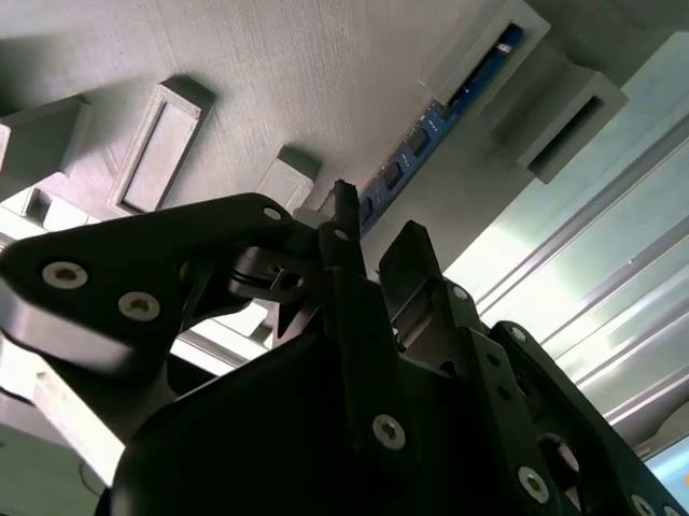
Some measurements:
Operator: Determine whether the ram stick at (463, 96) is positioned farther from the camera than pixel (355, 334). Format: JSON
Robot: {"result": true}
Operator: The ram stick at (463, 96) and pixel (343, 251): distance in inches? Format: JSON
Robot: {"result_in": 2.5}
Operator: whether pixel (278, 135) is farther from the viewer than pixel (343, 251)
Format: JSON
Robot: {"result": true}
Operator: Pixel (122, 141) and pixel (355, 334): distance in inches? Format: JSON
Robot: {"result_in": 5.4}
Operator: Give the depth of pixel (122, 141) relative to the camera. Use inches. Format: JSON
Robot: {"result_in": 6.6}
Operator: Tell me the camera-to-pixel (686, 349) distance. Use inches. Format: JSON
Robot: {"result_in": 8.7}
